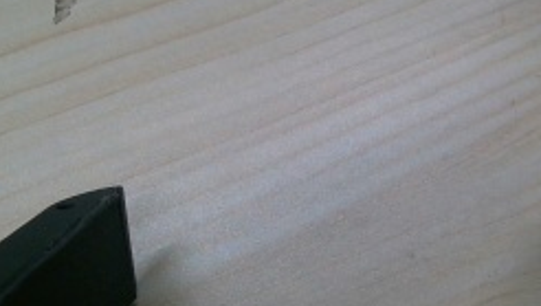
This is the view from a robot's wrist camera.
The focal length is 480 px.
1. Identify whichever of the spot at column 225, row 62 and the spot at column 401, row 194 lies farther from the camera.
The spot at column 225, row 62 sits farther back.
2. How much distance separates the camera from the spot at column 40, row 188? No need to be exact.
I'd estimate 0.11 m.
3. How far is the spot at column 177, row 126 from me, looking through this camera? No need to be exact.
About 0.12 m.
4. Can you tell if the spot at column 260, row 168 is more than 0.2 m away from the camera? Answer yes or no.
no
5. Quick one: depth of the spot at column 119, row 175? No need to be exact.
0.11 m.
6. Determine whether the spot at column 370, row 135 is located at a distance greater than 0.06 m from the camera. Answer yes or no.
yes
